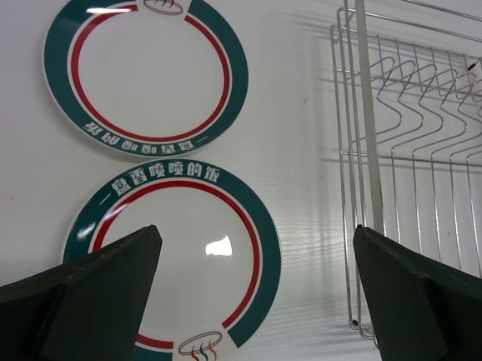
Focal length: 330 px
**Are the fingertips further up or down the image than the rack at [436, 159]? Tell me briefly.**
In the image, the fingertips appear further down.

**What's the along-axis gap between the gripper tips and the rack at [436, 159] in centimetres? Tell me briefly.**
Roughly 23.9 cm ahead of the tips.

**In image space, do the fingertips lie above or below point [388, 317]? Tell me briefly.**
The fingertips appear above point [388, 317] in the picture.

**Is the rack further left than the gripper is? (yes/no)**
No.

